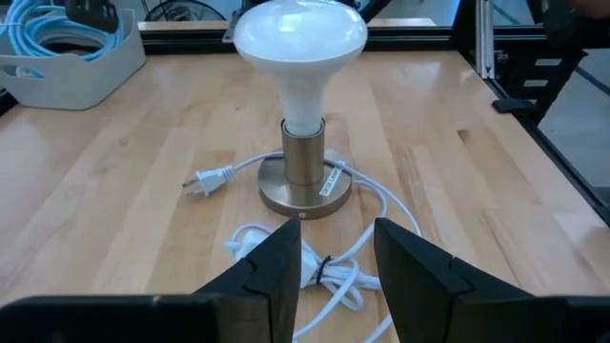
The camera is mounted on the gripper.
For a straight-on approach to the lamp, shift the end effector 0.6 inches to the left and 2.8 inches up.
The forward offset of the lamp from the gripper's fingertips along the approach axis is 4.8 inches.
Measured along the approach axis, the fingertips are short of the connector at <211, 179> by 7.9 inches.
The connector at <211, 179> is positioned to the gripper's left.
